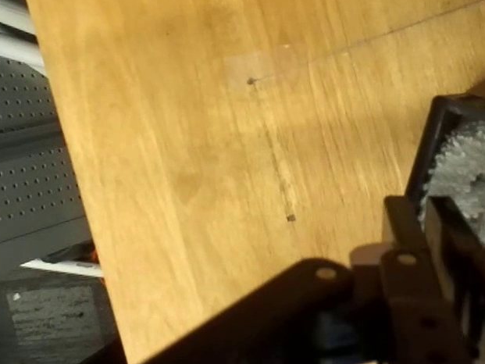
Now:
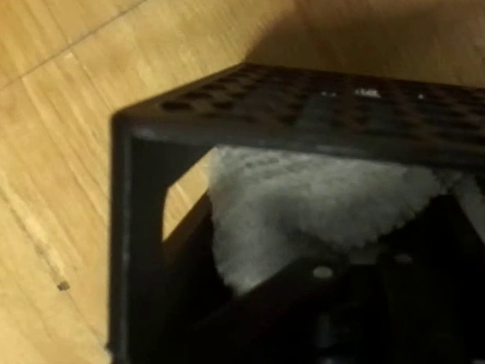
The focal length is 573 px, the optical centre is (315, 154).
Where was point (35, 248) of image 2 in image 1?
[280, 185]
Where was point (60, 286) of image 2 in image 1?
[289, 217]
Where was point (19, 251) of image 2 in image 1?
[268, 184]
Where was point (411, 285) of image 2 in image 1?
on the gripper
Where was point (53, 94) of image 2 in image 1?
[326, 78]
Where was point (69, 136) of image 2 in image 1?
[328, 110]
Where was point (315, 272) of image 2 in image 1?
on the gripper
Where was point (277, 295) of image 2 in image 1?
on the gripper
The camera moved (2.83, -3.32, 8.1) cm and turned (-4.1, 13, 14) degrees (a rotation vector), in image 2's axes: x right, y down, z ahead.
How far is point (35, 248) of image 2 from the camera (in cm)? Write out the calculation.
Match in image 1: (280, 185)
Lens distortion: small
With the camera's turn undone = (280, 185) rotated by (4.1, -13, -14) degrees = (151, 169)
Disparity in x = 151 − 35 = 116 px
Pixels from centre = 151 − 315 = -164 px
Depth = (focal length × move right − pixels from centre × move ahead) / disparity = (573 × 2.83 − (-164) × 8.1) / 116 = (1621.59 − (-1328.4)) / 116 = 2949.99 / 116 = 25.4 cm
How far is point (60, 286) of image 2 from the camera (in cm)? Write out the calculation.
Match in image 1: (289, 217)
Lens distortion: small
With the camera's turn undone = (289, 217) rotated by (4.1, -13, -14) degrees = (169, 198)
Disparity in x = 169 − 60 = 109 px
Pixels from centre = 169 − 315 = -146 px
Depth = (focal length × move right − pixels from centre × move ahead) / disparity = (573 × 2.83 − (-146) × 8.1) / 109 = (1621.59 − (-1182.6)) / 109 = 2804.19 / 109 = 25.7 cm
